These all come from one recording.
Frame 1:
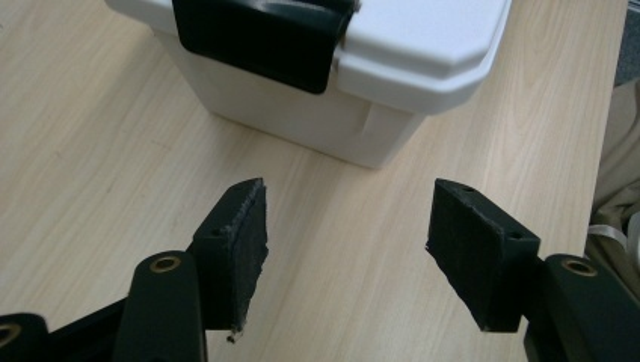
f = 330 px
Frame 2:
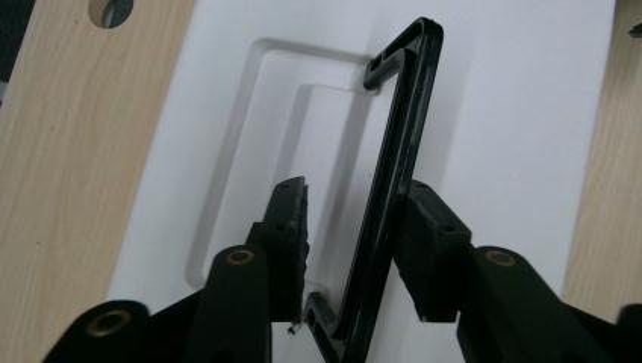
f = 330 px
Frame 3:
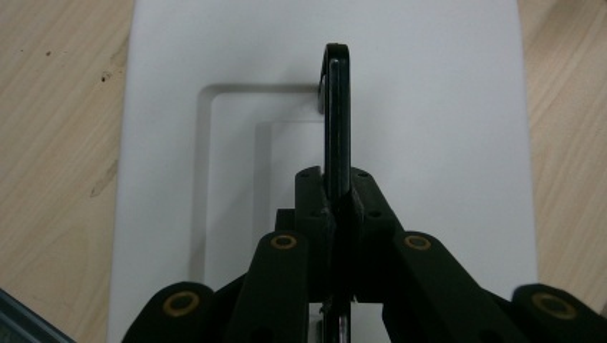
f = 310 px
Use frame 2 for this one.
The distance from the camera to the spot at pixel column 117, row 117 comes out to 12.3 inches.
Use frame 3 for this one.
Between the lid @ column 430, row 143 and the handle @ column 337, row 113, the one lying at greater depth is the lid.
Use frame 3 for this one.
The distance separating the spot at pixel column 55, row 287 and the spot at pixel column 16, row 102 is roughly 4.0 inches.
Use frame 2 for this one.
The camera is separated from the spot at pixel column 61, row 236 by 12.1 inches.
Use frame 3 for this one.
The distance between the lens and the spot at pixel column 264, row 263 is 2.5 inches.
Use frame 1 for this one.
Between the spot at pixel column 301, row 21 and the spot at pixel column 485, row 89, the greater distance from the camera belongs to the spot at pixel column 485, row 89.
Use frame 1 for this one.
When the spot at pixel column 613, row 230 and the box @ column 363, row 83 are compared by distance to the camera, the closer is the box @ column 363, row 83.
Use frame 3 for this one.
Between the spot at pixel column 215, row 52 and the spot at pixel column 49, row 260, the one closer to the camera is the spot at pixel column 215, row 52.
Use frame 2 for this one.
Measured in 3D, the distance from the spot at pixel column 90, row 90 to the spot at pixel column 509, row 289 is 15.1 inches.
